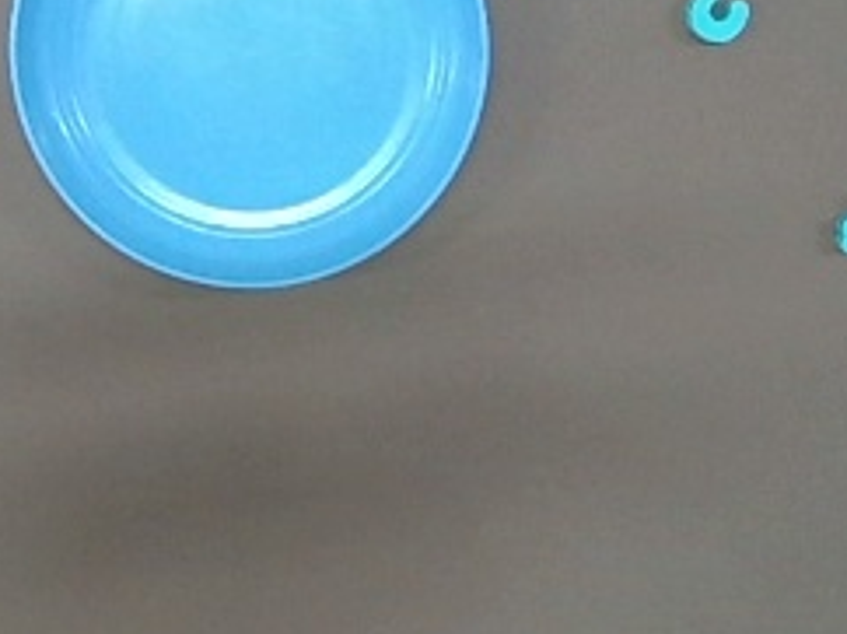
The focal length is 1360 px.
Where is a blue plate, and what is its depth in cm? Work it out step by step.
Pixel: (250, 26)
Edges: (12, 49), (488, 49)
Span in pixels = 488 - 12 = 476 px
Actual span ≈ 19.7 cm
Distance from the camera = focal length * actual span / span in pixels = 1360 * 19.7 / 476 = 56.3 cm
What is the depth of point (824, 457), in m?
0.620
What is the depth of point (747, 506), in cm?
62.3
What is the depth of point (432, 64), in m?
0.575
